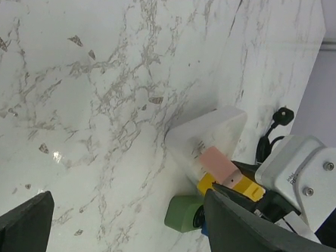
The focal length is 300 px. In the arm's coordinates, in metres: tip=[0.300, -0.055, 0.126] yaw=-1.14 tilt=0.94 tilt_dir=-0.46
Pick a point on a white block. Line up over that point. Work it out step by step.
White block: at (206, 134)
Spot straight below the gripper: (15, 148)
Gap right in the picture ≈ 0.226 m
Gap up in the picture ≈ -0.030 m (measured parallel to the ground, though from here the point appears above the landing spot)
Picture right, in the arm's axes = (cos(yaw), sin(yaw)) = (cos(-1.14), sin(-1.14)) = (0.418, -0.909)
Picture up, in the arm's axes = (-sin(yaw), cos(yaw)) = (0.909, 0.418)
Move = gap right * picture right + gap up * picture up = 0.226 * (0.418, -0.909) + (-0.030) * (0.909, 0.418) = (0.067, -0.218) m
Target = tip + move = (0.300, -0.055) + (0.067, -0.218) = (0.367, -0.273) m
Length of the move = sqrt(0.067^2 + (-0.218)^2) = 0.228 m
Lined up before the move (within 0.02 m)? 0.228 >= 0.02, so no
